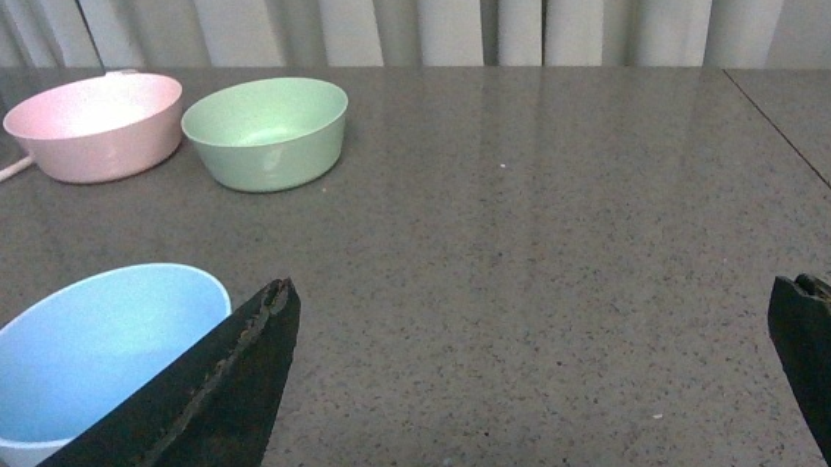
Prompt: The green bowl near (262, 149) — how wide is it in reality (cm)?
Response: 10.8 centimeters

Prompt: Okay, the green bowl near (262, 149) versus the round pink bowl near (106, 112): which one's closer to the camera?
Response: the green bowl

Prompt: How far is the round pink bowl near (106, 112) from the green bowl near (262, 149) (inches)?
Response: 7.9 inches

